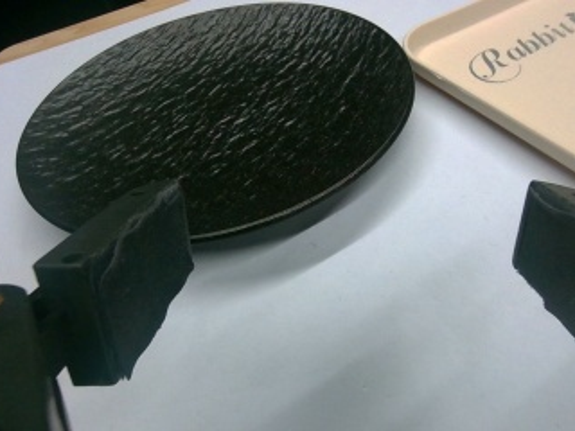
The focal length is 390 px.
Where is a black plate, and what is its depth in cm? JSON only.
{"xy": [248, 101], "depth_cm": 21.8}
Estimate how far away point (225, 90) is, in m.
0.227
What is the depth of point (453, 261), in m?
0.150
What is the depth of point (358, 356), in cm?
12.8
